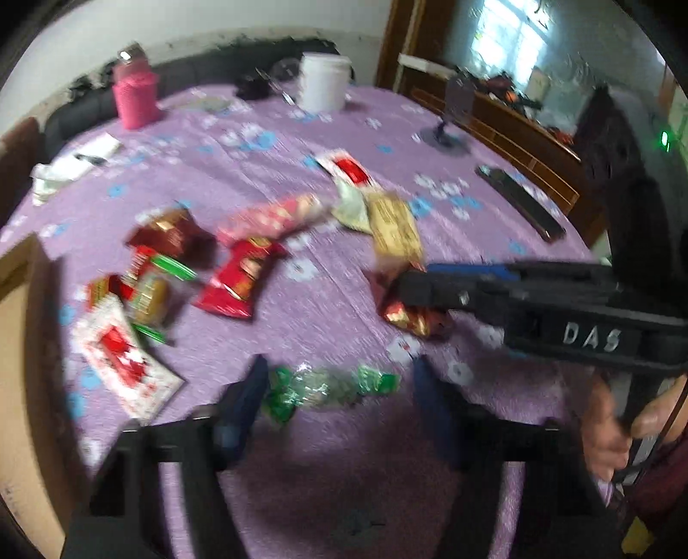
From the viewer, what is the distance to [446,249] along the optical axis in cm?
20.4

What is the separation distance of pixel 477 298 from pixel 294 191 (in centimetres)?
18.7

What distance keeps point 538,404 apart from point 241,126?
418 millimetres

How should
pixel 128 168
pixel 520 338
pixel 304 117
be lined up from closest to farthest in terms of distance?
pixel 520 338 → pixel 128 168 → pixel 304 117

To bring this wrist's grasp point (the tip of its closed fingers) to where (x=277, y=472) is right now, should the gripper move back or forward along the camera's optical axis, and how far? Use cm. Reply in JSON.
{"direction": "back", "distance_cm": 3.2}

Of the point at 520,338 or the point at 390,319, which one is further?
the point at 390,319

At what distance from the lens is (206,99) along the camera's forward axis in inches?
15.44

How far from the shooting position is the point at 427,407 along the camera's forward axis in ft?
0.296

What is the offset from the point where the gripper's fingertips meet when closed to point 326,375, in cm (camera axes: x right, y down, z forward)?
(-0.7, 0.7, -0.9)

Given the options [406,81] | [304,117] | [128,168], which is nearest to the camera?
[128,168]

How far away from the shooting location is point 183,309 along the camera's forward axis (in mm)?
141

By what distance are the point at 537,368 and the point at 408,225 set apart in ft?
0.504

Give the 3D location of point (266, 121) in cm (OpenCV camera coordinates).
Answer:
(-11.2, -24.9, 32.6)

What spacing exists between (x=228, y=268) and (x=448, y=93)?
388 mm

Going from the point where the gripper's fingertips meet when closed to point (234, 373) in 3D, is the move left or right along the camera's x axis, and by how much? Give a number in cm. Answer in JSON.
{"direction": "left", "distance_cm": 5.6}

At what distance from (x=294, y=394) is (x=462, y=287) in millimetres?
90

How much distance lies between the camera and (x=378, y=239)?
0.186m

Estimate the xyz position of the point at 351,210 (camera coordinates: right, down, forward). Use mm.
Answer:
(7, -59, 194)

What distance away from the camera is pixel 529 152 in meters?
0.686

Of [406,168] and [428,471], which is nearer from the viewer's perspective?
[428,471]

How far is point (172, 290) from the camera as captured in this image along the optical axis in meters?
0.135

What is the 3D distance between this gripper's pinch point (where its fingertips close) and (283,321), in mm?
41

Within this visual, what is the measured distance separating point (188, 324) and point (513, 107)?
1.193 metres

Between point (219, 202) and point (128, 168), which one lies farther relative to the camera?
point (128, 168)

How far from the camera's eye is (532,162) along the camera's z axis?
0.696 metres

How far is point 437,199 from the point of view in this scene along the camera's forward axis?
25.7 centimetres

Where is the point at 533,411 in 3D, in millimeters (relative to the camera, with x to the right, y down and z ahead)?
(131, 84, 131)
